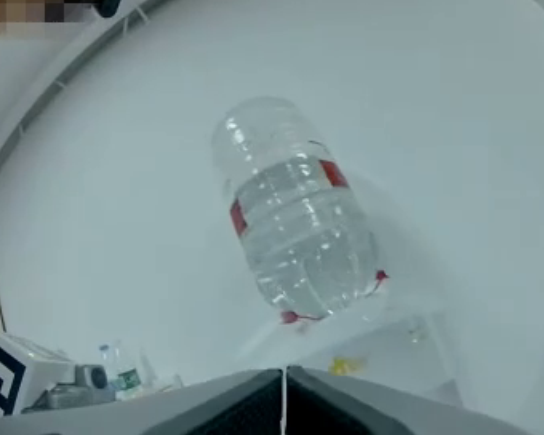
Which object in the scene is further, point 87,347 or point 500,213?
point 87,347

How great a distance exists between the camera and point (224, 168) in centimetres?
47.4

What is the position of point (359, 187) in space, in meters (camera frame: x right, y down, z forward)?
(0.244, -0.087, 0.657)

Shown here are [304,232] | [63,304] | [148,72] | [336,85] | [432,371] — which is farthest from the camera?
[148,72]

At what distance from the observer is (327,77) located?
770mm

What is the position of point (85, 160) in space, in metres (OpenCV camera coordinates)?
(-0.909, -0.298, 1.030)

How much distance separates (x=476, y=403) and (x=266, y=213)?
0.78m

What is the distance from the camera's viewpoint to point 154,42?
3.644 ft

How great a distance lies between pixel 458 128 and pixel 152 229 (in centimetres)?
105.3

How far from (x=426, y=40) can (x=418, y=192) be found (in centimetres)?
62.5

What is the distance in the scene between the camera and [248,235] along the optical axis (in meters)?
0.42

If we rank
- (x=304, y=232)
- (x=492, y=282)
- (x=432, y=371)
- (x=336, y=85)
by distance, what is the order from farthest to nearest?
(x=336, y=85) > (x=492, y=282) > (x=304, y=232) > (x=432, y=371)

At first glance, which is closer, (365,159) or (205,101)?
(365,159)

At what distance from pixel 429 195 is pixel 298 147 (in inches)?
16.74

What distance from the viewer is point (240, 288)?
2.211 feet

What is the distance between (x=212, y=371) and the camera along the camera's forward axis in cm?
64.2

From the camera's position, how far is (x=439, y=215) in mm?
577

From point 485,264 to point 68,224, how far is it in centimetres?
162.1

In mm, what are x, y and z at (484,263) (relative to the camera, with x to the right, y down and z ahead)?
(574, 109, 513)

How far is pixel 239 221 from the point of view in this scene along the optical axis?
0.44 m

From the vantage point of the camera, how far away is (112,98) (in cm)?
108.4

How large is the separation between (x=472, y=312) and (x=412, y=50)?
88.5 cm
